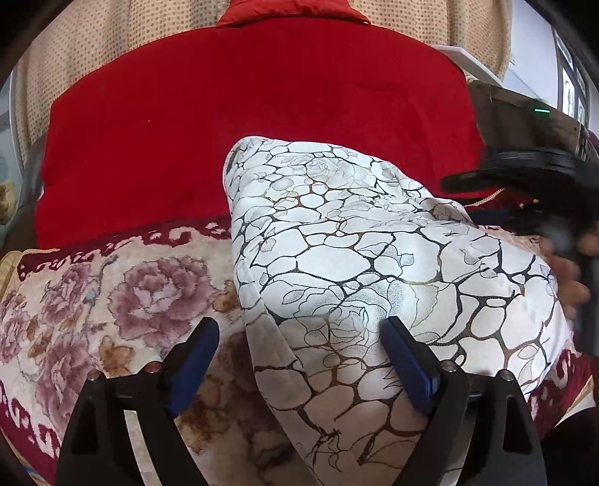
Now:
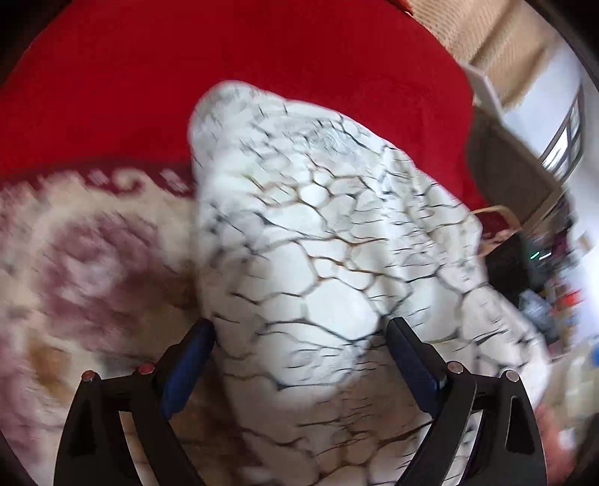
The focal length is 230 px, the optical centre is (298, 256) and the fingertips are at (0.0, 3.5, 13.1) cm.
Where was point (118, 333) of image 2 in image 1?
[174, 333]
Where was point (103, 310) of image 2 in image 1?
[163, 320]
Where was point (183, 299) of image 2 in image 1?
[223, 305]
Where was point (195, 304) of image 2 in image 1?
[234, 307]
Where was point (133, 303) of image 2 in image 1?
[187, 313]
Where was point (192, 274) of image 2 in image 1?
[232, 289]
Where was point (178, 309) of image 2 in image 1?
[220, 313]
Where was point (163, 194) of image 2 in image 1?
[207, 239]
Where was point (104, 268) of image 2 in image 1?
[164, 293]
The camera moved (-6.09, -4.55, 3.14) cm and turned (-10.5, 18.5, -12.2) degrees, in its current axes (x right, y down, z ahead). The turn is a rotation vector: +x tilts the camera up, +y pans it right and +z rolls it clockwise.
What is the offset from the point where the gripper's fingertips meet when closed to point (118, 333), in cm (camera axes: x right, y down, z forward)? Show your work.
In image 1: (174, 333)
Lens distortion: too large to triangulate
Estimated depth: about 12.5 cm
Right of the camera: about -13.3 cm
Down from the camera: about 5.7 cm
From the fingertips = (right, down, depth) - fingertips = (-13.3, 5.7, 12.5) - (0.0, 3.5, 13.1) = (-13.3, 2.2, -0.6) cm
Between the fingers? no
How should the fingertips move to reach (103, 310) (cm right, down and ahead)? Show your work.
In image 1: (163, 320)
Lens distortion: too large to triangulate
Estimated depth: about 12.7 cm
Right of the camera: about -15.1 cm
Down from the camera: about 4.2 cm
From the fingertips = (right, down, depth) - fingertips = (-15.1, 4.2, 12.7) - (0.0, 3.5, 13.1) = (-15.1, 0.7, -0.4) cm
Between the fingers? no
